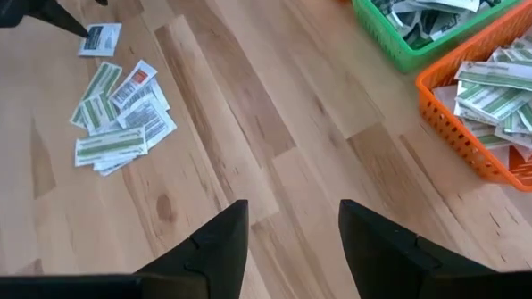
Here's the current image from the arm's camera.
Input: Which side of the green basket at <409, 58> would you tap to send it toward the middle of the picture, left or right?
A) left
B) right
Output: B
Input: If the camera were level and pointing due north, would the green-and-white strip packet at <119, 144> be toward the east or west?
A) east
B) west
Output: B
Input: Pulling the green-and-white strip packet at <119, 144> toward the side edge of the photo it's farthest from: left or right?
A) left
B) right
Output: B
